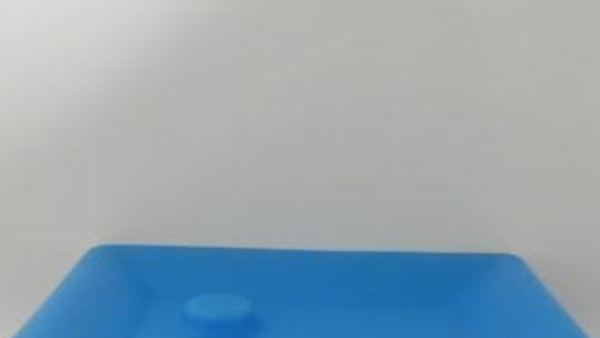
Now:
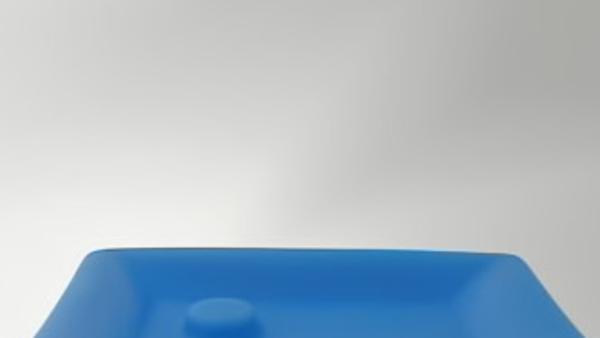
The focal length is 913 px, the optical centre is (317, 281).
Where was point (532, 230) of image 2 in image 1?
out of view
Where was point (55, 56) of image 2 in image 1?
out of view
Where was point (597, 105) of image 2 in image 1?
out of view
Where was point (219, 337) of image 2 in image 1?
moved
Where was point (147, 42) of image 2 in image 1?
out of view
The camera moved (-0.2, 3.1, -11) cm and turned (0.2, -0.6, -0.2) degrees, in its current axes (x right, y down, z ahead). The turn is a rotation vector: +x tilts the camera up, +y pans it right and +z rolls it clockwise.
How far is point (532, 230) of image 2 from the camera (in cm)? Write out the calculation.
In image 1: out of view, so can't triangulate
Estimated depth ~ 22.7 cm
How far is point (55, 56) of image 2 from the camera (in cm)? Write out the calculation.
In image 1: out of view, so can't triangulate
Estimated depth ~ 21.5 cm
